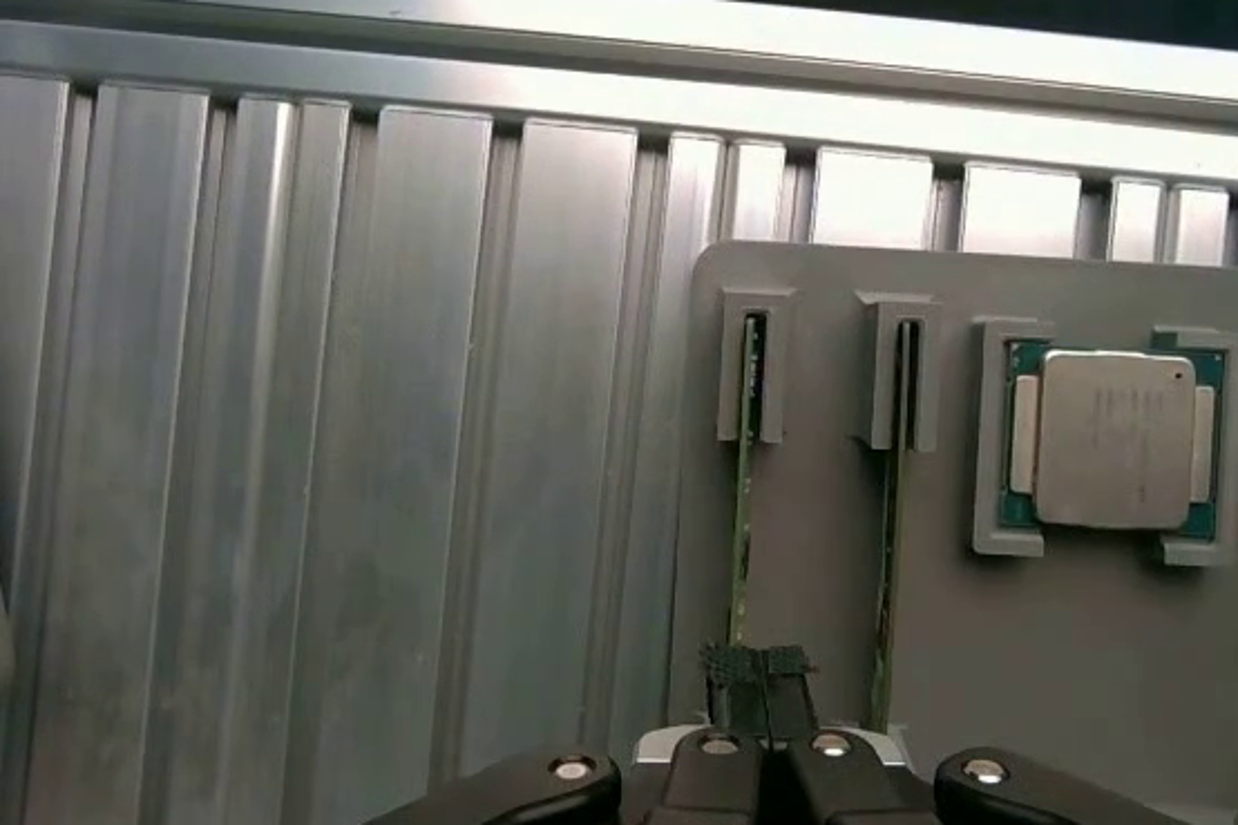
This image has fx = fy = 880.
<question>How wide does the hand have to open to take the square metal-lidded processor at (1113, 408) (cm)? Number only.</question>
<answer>3.7</answer>
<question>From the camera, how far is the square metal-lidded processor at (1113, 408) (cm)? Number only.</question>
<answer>21.3</answer>
